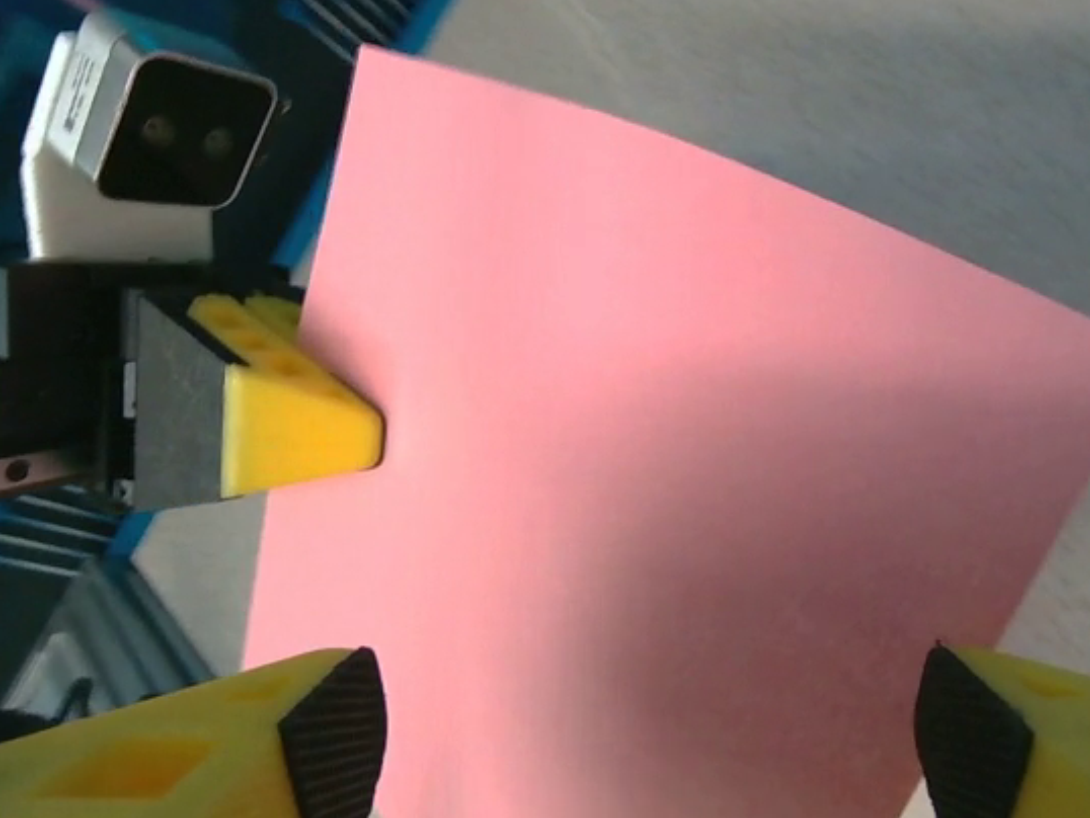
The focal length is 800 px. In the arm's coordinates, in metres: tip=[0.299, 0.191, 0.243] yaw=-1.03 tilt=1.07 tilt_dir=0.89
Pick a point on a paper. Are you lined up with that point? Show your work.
Paper: at (645, 790)
Going straight down, the gripper lands at: (802, 724)
Error right in the picture ≈ -0.037 m
Error up in the picture ≈ -0.008 m
Picture right, in the arm's axes = (cos(yaw), sin(yaw)) = (cos(-1.03), sin(-1.03)) = (0.515, -0.857)
Picture up, in the arm's axes = (-sin(yaw), cos(yaw)) = (0.857, 0.515)
Move = error right * picture right + error up * picture up = -0.037 * (0.515, -0.857) + (-0.008) * (0.857, 0.515) = (-0.026, 0.028) m
New position = tip + move = (0.299, 0.191) + (-0.026, 0.028) = (0.273, 0.219) m
Length of the move = sqrt((-0.026)^2 + 0.028^2) = 0.038 m
Lined up (within 0.02 m)? 0.038 >= 0.02, so no
